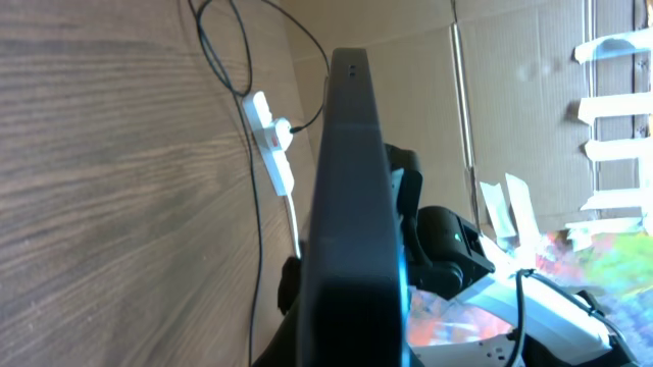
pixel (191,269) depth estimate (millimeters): 383
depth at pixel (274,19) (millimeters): 845
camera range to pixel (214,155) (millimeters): 469
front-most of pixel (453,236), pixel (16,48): pixel (16,48)
